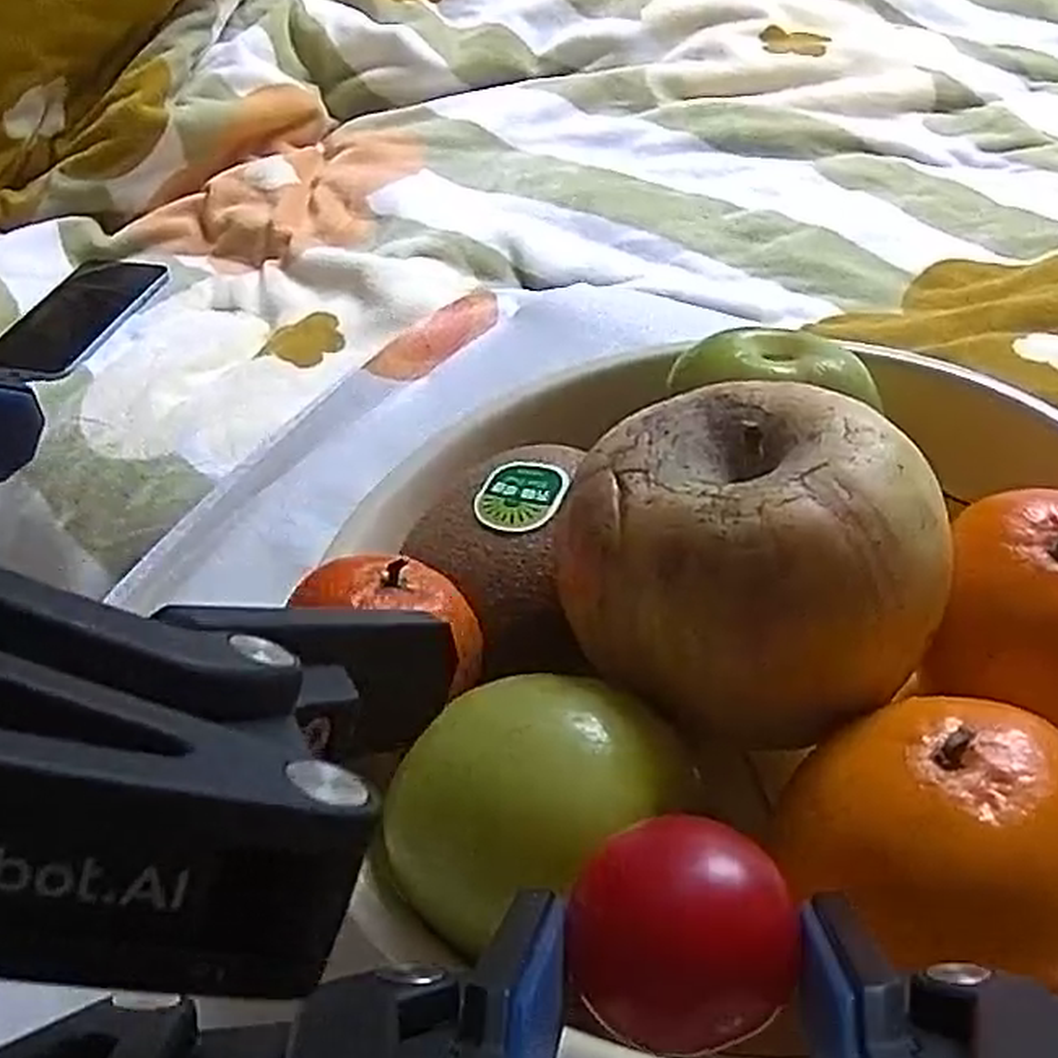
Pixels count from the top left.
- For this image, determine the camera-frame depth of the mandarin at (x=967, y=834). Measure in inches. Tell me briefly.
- I'd estimate 7.3 inches.
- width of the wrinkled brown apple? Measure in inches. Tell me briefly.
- Probably around 2.8 inches.
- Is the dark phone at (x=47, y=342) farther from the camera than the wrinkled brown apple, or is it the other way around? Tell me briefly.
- The dark phone is deeper.
